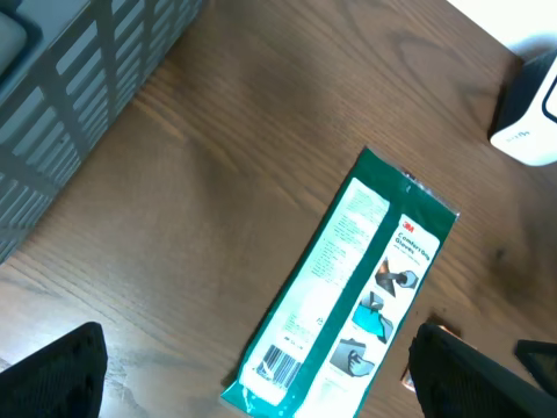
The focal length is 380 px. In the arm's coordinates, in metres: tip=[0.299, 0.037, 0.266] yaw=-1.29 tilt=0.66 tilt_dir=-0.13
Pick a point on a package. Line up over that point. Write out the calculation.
Package: at (323, 340)
Going straight down, the gripper lands at: (171, 284)
Gap right in the picture ≈ 0.148 m
Gap up in the picture ≈ -0.054 m
Picture right, in the arm's axes = (cos(yaw), sin(yaw)) = (cos(-1.29), sin(-1.29)) = (0.277, -0.961)
Picture up, in the arm's axes = (-sin(yaw), cos(yaw)) = (0.961, 0.277)
Move = gap right × picture right + gap up × picture up = 0.148 × (0.277, -0.961) + (-0.054) × (0.961, 0.277) = (-0.011, -0.157) m
New position = tip + move = (0.299, 0.037) + (-0.011, -0.157) = (0.288, -0.120) m
Distance to move = √((-0.011)² + (-0.157)²) = 0.157 m
Already lined up (within 0.02 m)? 0.157 ≥ 0.02, so no
